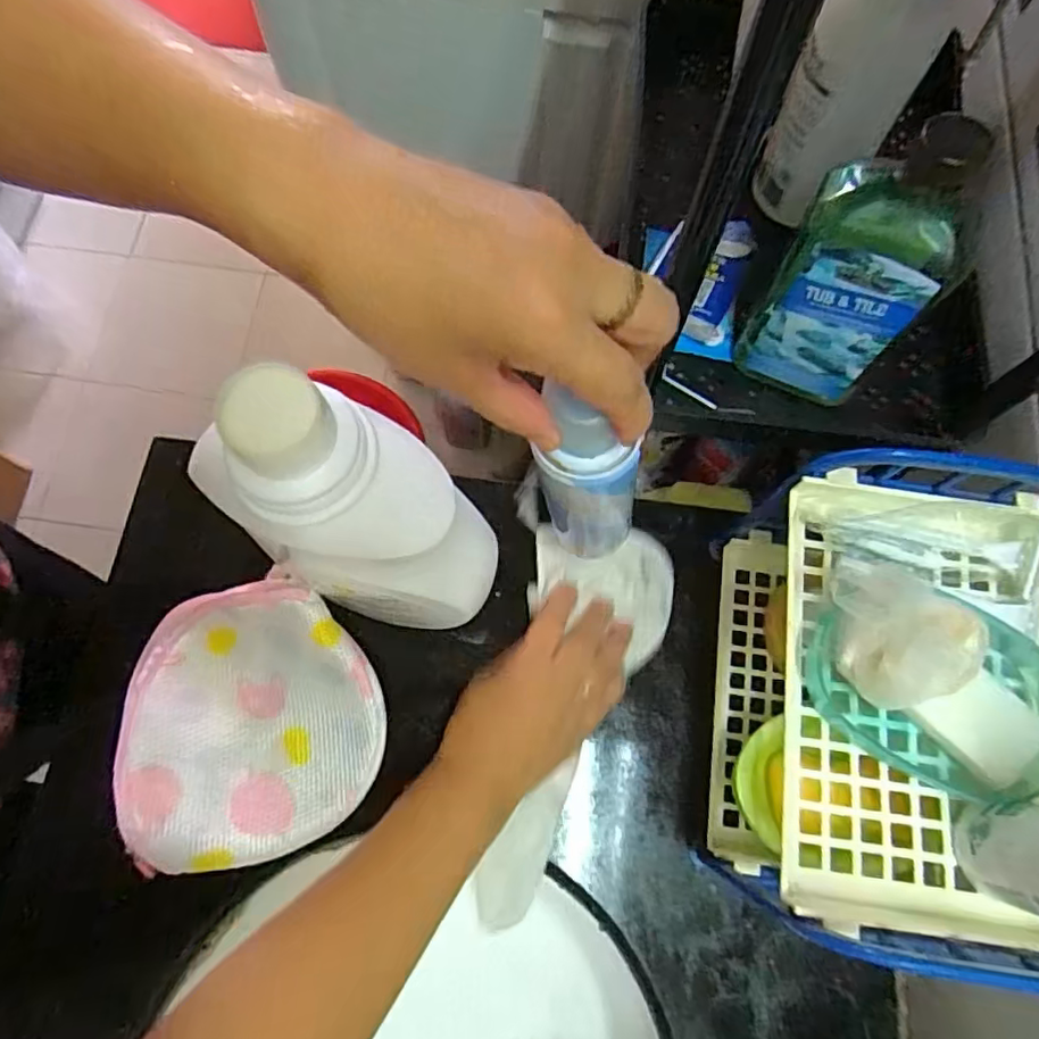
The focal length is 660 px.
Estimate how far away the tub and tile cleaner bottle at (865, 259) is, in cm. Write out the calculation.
Edge pixels: (955, 112), (803, 398)
Actual size ~ 17.3 cm
Apparent size = sqrt((955 - 803)**2 + (398 - 112)**2) = 324 px
Distance = focal length * actual size / apparent size = 660 * 17.3 / 324 = 35.2 cm
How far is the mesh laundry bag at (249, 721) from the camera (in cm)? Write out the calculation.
Edge pixels: (274, 568), (272, 860)
Actual size ~ 19.3 cm
Apparent size = sqrt((274 - 272)**2 + (860 - 568)**2) = 292 px
Distance = focal length * actual size / apparent size = 660 * 19.3 / 292 = 43.6 cm
